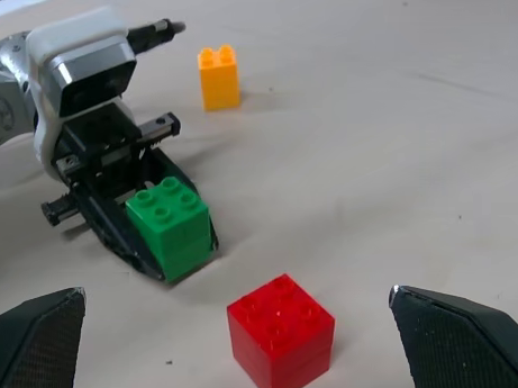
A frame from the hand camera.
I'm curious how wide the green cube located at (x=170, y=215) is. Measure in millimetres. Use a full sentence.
Side to side, the width of the green cube located at (x=170, y=215) is about 35 mm.

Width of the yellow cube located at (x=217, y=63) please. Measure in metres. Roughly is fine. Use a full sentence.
A grasp on the yellow cube located at (x=217, y=63) requires a jaw opening of about 0.03 m.

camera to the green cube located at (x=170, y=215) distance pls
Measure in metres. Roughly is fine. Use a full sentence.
The distance from the camera to the green cube located at (x=170, y=215) is 0.21 m.

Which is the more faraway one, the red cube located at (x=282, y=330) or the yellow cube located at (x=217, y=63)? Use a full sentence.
Between the yellow cube located at (x=217, y=63) and the red cube located at (x=282, y=330), the one that lies farther from the camera is the yellow cube.

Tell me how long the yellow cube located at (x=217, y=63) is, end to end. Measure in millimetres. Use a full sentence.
The real-world length of the yellow cube located at (x=217, y=63) comes to approximately 48 mm.

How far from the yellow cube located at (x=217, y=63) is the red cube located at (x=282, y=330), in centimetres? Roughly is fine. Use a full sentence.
The red cube located at (x=282, y=330) and the yellow cube located at (x=217, y=63) are 26 cm apart.

